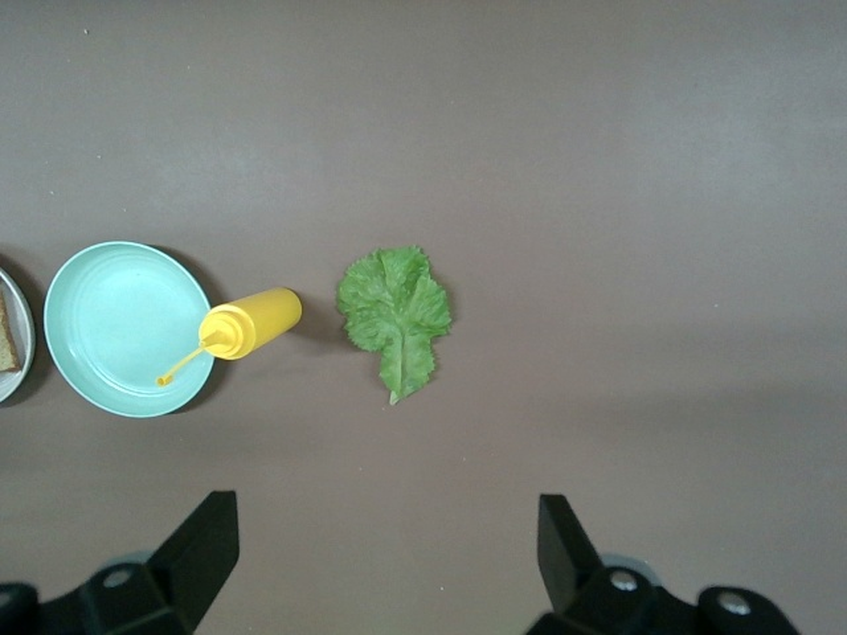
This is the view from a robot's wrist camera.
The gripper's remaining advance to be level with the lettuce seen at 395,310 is 38.5 cm.
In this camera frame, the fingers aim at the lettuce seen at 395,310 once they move up.
